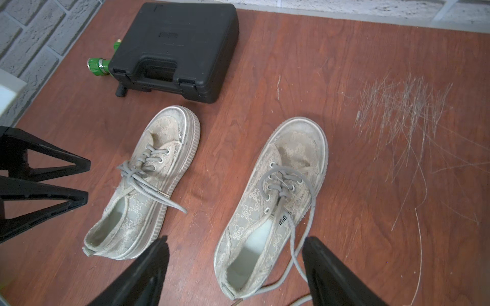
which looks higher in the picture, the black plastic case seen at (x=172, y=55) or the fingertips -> the black plastic case seen at (x=172, y=55)
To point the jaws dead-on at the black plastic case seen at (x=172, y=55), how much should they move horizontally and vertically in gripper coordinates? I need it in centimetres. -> 12.1 centimetres left, 9.2 centimetres up
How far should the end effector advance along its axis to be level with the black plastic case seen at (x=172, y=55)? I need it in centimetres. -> approx. 29.3 centimetres
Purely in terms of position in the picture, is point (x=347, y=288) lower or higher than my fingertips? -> lower
